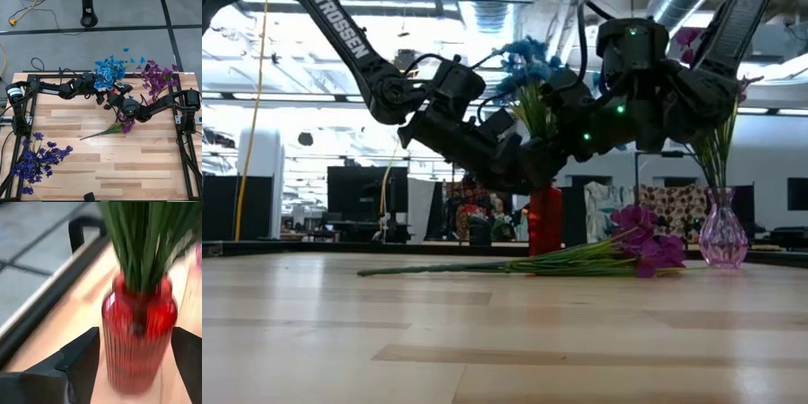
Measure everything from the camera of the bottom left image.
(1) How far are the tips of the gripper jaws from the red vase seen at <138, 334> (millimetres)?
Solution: about 4 mm
